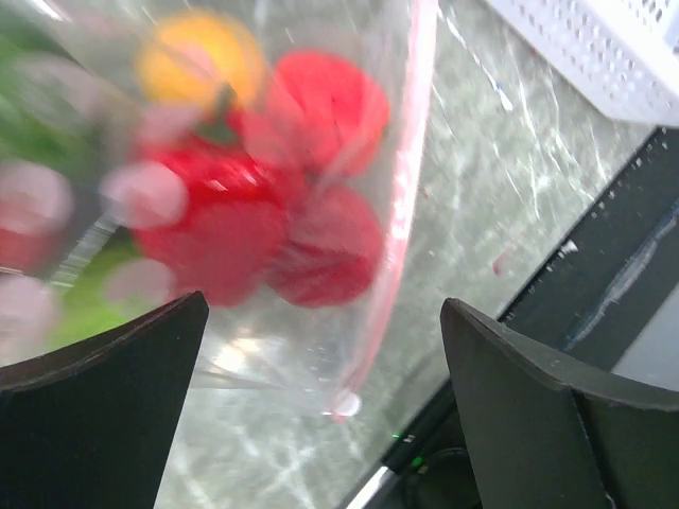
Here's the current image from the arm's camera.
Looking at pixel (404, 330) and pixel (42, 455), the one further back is pixel (404, 330).
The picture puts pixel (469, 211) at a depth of 12in.
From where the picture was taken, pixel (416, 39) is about 11in away.
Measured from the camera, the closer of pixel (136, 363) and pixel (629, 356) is pixel (136, 363).
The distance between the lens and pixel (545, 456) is 3in.
